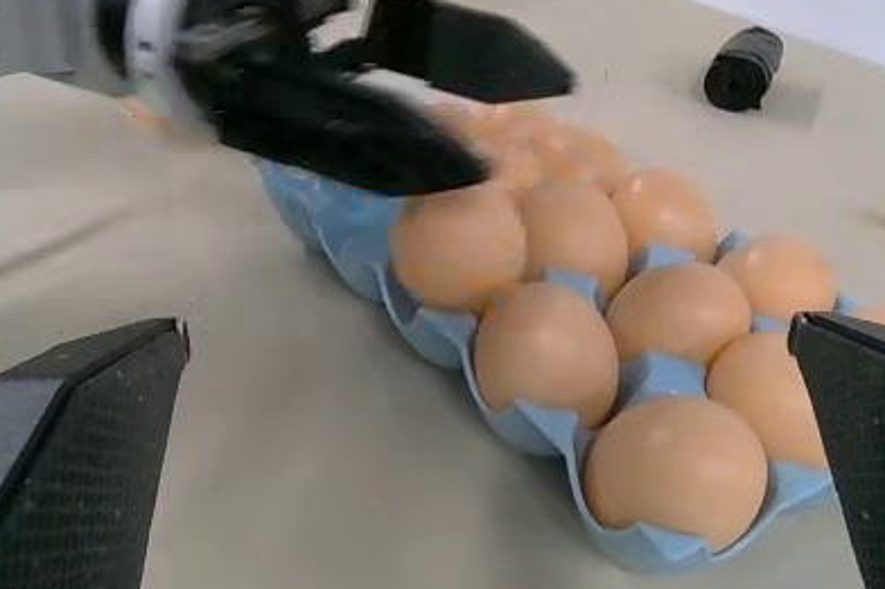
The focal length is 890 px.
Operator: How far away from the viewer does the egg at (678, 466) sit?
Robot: 22.1 cm
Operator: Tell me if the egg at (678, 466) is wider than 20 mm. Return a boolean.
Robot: True
